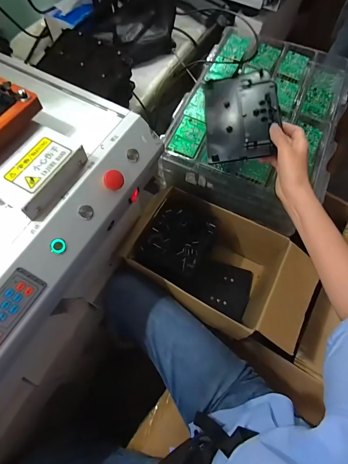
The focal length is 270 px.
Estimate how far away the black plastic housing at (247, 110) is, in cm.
51.6
